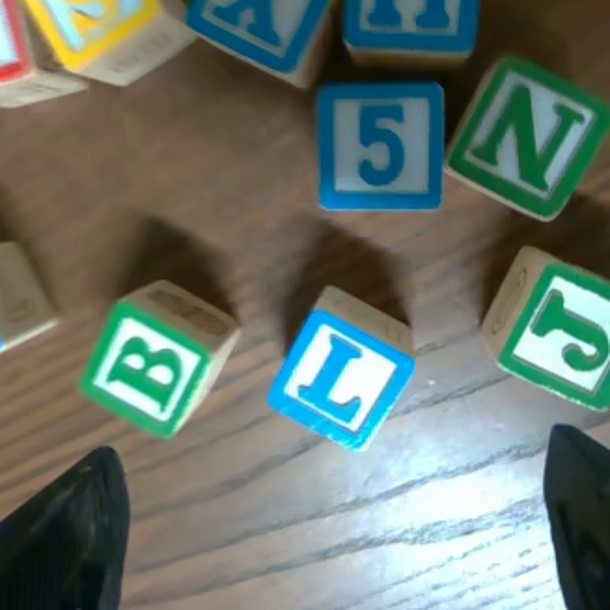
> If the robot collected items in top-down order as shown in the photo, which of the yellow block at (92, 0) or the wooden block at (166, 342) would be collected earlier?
The yellow block.
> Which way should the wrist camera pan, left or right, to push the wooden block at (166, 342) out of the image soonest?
Right.
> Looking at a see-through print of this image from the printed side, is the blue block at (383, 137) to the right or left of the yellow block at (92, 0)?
Right.
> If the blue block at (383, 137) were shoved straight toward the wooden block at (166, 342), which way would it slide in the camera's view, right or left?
Left.
